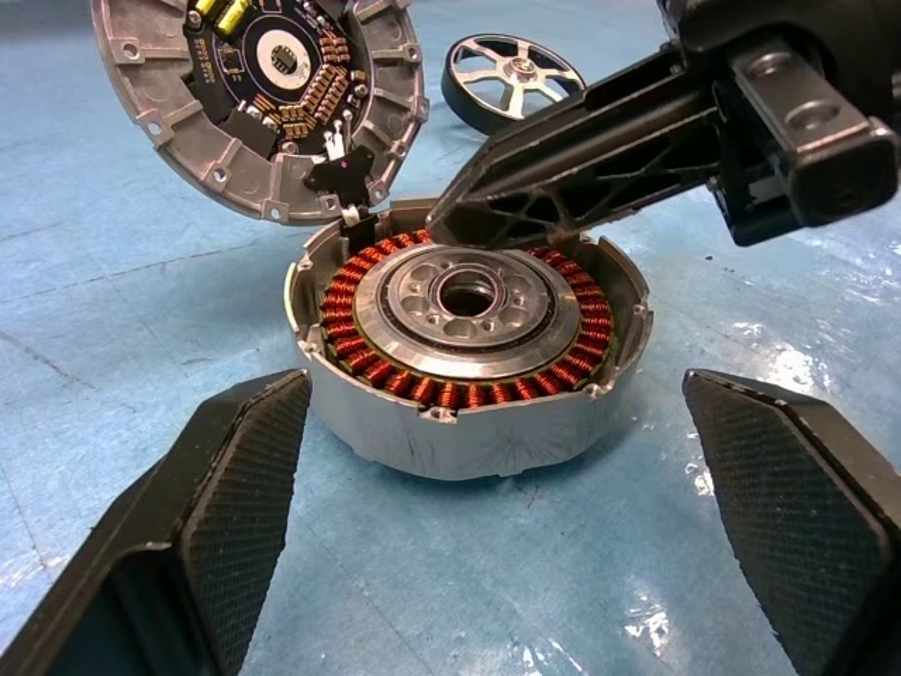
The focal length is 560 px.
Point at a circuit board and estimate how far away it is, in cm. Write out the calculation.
Position in the image: (276, 76)
Endpoints: (187, 78), (365, 78)
Size in pixels = 365 - 187 = 178 px
Real size ≈ 5.2 cm
Depth = focal length × real size / size in pixels = 560 × 5.2 / 178 = 16.4 cm
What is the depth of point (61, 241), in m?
0.208
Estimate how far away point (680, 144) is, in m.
0.112
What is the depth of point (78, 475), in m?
0.135
